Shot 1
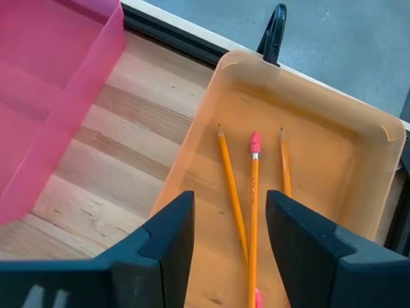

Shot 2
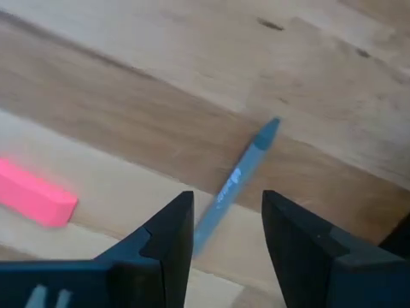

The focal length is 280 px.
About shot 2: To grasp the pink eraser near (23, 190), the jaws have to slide left.
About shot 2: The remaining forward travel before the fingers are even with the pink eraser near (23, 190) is 2.9 centimeters.
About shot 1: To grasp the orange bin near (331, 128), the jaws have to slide right.
